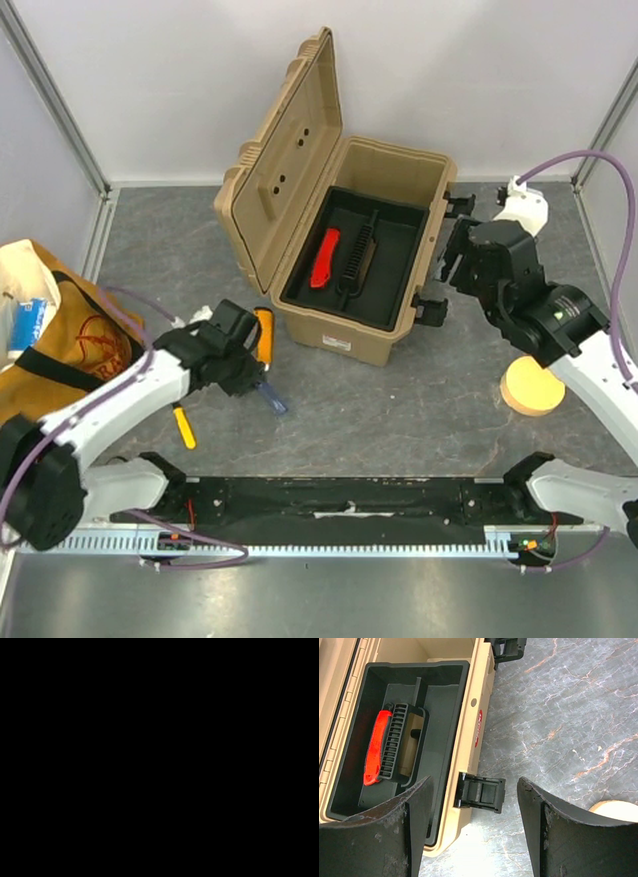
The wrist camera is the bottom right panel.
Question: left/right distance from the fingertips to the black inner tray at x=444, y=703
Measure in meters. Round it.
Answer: Left 0.06 m

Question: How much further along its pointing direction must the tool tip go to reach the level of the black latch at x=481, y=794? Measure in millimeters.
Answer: About 69 mm

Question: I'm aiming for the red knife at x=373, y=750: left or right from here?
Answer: Left

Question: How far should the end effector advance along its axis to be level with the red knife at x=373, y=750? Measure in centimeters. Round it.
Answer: About 15 cm

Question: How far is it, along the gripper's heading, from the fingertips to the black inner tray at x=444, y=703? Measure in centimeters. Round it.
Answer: About 22 cm

